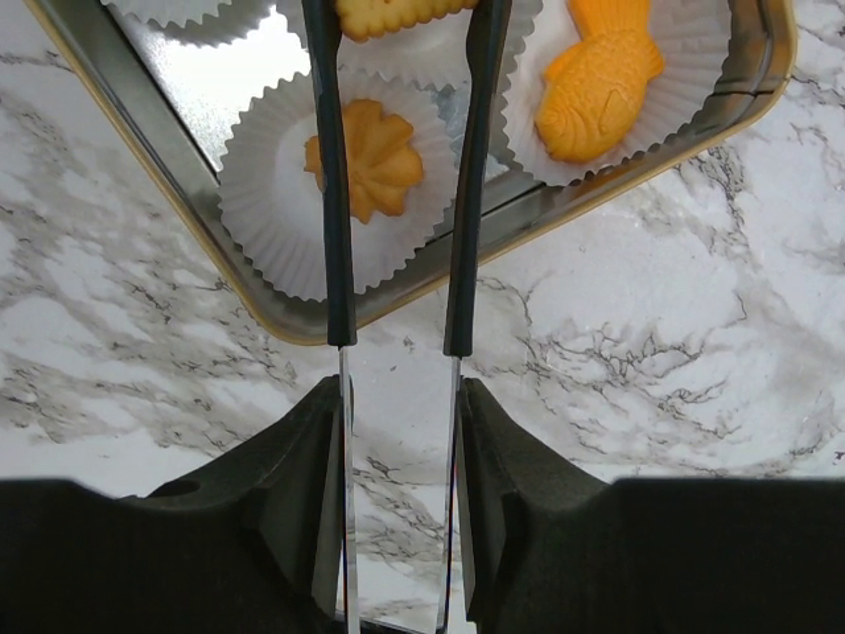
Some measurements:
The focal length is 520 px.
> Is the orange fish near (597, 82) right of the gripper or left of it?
right
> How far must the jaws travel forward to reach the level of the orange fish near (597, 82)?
10 centimeters
